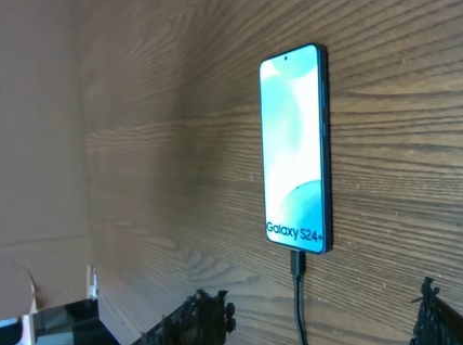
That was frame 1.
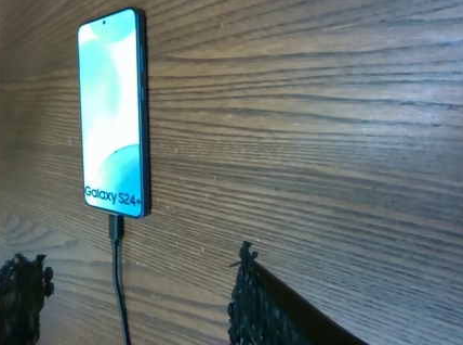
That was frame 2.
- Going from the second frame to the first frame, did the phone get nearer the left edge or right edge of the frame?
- right edge
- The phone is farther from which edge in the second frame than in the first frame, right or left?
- right
